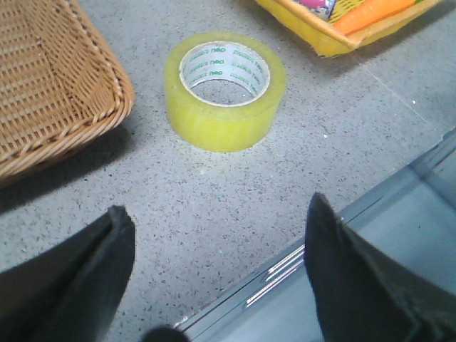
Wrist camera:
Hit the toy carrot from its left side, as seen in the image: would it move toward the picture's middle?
No

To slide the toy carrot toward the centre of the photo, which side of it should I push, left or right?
Right

